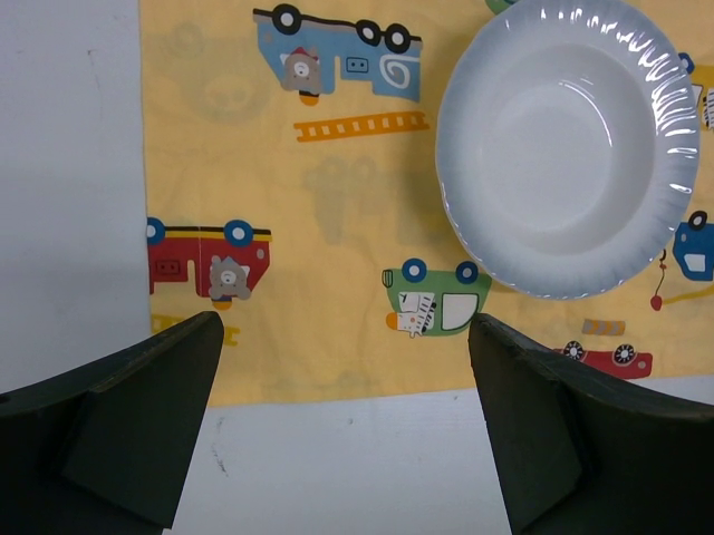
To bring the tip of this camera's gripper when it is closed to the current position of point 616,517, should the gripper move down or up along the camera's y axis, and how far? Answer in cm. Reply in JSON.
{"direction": "down", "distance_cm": 2.3}

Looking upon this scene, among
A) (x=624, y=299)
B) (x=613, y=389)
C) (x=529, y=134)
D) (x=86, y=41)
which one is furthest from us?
(x=624, y=299)

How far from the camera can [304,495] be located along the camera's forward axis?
0.322m

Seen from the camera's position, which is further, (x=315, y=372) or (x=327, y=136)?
(x=315, y=372)

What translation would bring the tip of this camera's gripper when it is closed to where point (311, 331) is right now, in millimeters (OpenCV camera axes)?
(-28, 24, 156)

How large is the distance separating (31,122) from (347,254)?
0.205 m

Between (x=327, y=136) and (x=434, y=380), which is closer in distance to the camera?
(x=327, y=136)

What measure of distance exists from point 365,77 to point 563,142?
0.504 feet

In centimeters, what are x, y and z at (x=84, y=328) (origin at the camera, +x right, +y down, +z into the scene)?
(-17.4, 3.4, 27.2)

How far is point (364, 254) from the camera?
307 millimetres

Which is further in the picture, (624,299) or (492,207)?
(624,299)

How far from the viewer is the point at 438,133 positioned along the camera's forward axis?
0.270m

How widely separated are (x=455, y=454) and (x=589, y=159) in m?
0.251

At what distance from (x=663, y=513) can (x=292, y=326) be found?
25.8 centimetres

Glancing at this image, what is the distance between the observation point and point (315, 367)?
0.309 meters

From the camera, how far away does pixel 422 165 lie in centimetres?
30.7

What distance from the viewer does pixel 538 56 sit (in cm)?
28.9

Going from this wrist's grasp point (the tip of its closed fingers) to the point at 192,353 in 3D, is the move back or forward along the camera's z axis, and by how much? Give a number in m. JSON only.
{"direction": "back", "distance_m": 0.024}

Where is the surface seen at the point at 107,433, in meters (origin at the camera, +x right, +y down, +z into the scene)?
(-0.049, 0.031, 0.084)

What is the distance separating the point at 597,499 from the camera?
0.071 meters

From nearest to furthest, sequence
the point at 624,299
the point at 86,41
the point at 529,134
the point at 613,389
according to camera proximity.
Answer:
the point at 613,389
the point at 86,41
the point at 529,134
the point at 624,299

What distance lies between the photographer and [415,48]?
295mm

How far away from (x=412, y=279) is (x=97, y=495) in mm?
255

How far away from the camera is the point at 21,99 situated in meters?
0.249

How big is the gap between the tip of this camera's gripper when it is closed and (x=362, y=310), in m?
0.163

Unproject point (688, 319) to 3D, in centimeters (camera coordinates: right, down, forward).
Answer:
(29.1, 4.1, 38.1)

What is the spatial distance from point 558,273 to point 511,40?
6.20 inches
